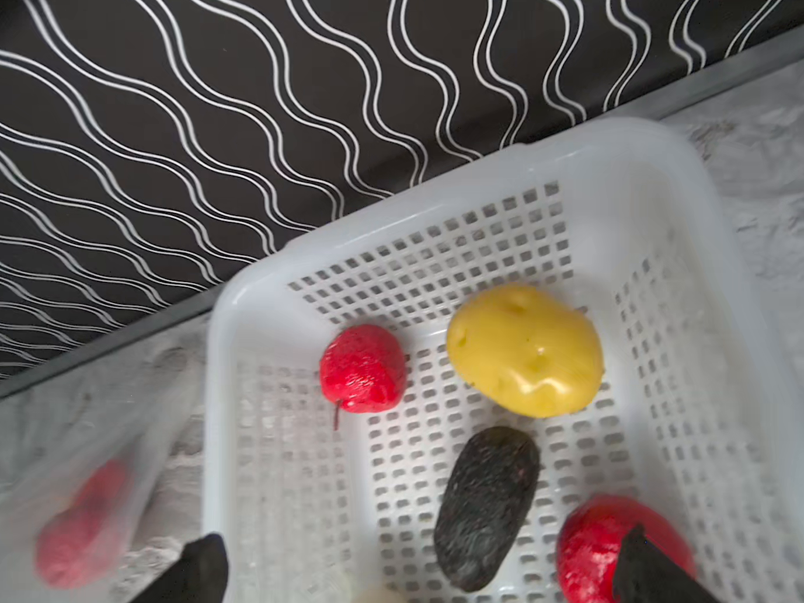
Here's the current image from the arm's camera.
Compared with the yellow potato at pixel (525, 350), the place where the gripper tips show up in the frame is lower.
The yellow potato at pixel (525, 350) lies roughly 13.6cm from the fingertips.
